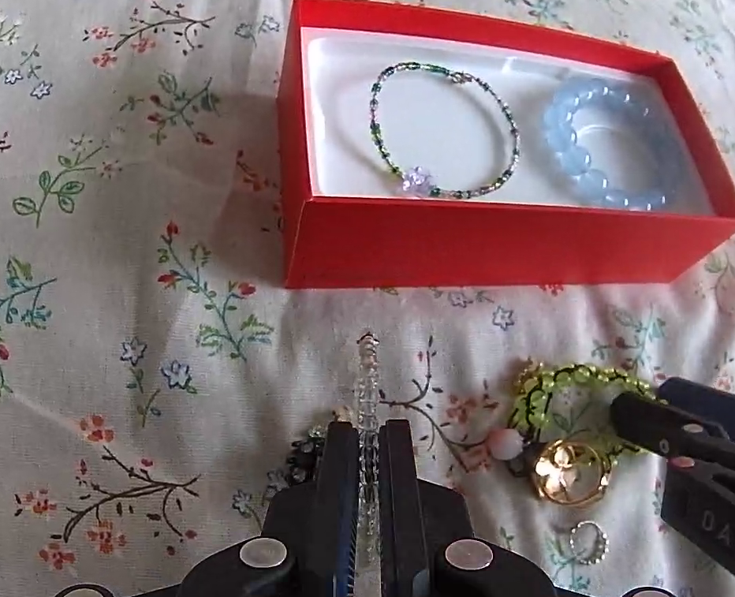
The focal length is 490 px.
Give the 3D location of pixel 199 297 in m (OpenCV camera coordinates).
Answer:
(-0.057, 0.000, 0.192)

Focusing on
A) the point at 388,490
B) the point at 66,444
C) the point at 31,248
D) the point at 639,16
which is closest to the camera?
the point at 388,490

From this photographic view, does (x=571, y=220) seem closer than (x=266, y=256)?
Yes

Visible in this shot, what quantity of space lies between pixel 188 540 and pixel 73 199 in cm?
12.8

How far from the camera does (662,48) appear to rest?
1.005 ft

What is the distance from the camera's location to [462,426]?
199 mm

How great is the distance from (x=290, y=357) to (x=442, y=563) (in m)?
0.126

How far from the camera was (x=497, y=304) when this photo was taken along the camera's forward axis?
219 millimetres

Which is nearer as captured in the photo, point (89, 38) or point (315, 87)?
point (315, 87)

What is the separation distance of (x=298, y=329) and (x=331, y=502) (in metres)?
0.113

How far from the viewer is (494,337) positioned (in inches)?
8.38

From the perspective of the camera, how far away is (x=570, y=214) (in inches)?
7.00

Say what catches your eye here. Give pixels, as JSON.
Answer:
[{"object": "clear bead bracelet", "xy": [369, 381]}]

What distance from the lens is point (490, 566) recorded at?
0.075 meters

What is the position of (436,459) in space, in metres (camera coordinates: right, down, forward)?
(0.023, 0.055, 0.192)

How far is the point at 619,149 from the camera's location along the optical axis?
0.718 ft

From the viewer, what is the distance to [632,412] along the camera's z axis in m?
0.198
